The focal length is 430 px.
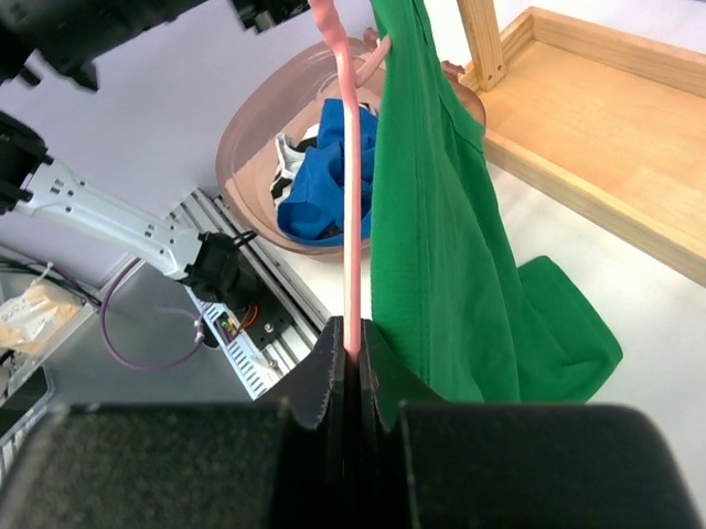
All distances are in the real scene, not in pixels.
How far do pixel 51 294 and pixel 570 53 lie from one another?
3.254ft

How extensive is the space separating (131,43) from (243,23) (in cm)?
55.8

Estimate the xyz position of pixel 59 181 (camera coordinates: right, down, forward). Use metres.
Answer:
(-0.329, -0.097, 0.470)

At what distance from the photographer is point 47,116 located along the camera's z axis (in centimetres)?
65.7

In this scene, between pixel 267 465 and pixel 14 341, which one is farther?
pixel 14 341

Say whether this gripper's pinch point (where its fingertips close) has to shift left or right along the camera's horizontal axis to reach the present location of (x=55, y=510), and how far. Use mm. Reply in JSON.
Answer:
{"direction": "left", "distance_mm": 18}

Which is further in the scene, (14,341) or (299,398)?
(14,341)

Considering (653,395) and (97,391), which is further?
(97,391)

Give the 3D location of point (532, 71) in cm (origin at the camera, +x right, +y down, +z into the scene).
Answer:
(27.9, -31.6, 68.2)

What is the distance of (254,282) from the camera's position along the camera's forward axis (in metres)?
0.672

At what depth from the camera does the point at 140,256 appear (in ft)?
1.789

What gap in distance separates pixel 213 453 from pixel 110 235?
0.560 meters

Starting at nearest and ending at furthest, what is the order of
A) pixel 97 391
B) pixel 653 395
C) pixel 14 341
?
pixel 653 395, pixel 97 391, pixel 14 341

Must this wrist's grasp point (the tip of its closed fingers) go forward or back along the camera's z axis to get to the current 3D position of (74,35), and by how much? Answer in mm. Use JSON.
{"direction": "forward", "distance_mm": 83}

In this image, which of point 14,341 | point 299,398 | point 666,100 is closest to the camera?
point 299,398

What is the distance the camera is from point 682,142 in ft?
1.769

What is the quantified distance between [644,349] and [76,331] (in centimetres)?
93.4

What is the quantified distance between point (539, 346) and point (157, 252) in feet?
1.557

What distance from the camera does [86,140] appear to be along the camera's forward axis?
0.708 meters

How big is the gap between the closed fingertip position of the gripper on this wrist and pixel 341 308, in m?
0.483

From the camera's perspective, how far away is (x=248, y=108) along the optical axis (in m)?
0.749

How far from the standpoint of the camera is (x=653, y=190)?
52.7 centimetres

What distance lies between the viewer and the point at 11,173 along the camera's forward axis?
0.441m

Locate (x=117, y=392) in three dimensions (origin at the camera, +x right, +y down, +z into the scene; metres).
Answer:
(-0.405, 0.209, 0.723)

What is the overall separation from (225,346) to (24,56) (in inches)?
19.55

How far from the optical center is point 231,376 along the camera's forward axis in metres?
0.650

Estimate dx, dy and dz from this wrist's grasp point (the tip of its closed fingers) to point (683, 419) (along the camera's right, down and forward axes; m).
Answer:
(0.326, 0.130, 0.275)
